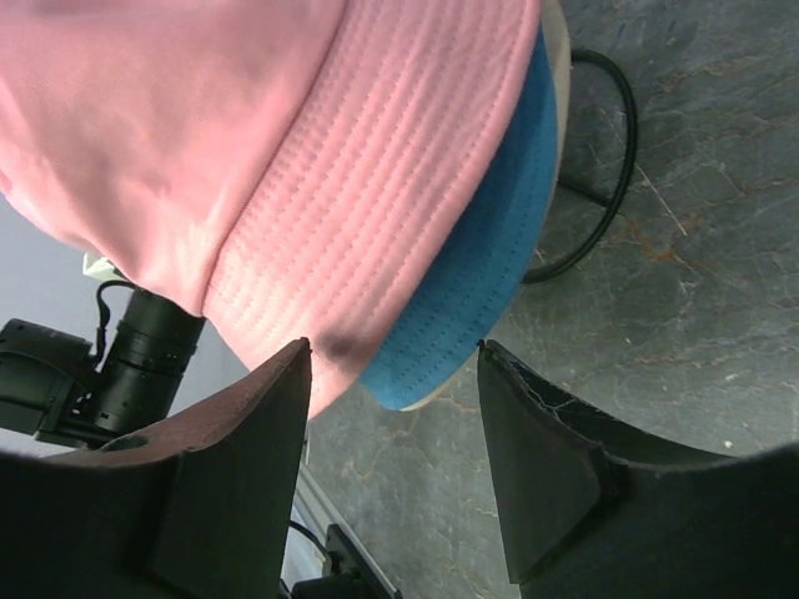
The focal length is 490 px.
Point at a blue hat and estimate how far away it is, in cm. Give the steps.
Position in the image: (472, 280)
Opposite edges: (399, 408), (556, 106)
Size in the image = √((556 - 399)² + (408 - 106)²) = 340 px
Actual size ≈ 13.1 cm
Distance = focal length · actual size / size in the image = 490 · 13.1 / 340 = 18.9 cm
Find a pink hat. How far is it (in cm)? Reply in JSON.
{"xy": [272, 161], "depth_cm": 15.0}
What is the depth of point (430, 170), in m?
0.139
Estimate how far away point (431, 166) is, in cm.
13.9
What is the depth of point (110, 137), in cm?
14.2
